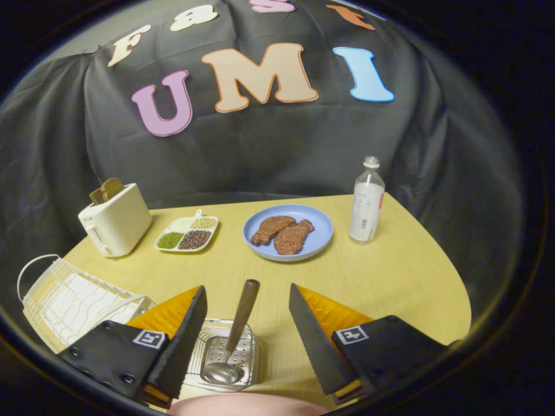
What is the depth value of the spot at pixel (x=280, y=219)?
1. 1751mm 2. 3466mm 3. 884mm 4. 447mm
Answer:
4. 447mm
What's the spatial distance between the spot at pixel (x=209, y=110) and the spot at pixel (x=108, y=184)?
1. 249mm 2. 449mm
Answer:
2. 449mm
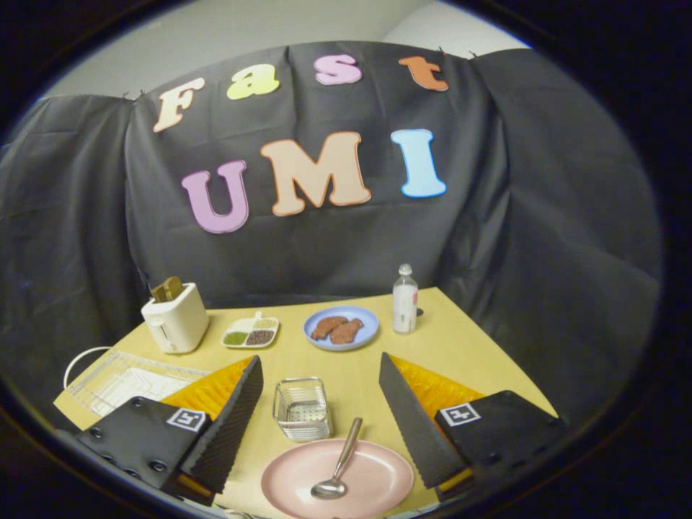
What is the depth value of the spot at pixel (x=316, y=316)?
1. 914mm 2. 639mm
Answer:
2. 639mm
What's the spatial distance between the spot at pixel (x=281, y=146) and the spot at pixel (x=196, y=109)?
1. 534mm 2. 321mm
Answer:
1. 534mm
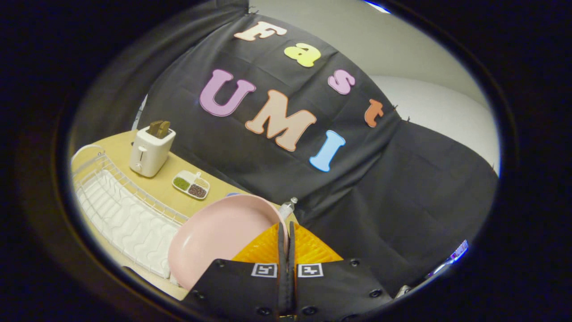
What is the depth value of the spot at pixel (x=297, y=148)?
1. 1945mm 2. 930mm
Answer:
2. 930mm
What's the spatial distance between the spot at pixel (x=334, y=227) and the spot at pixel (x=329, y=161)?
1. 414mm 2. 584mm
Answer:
2. 584mm
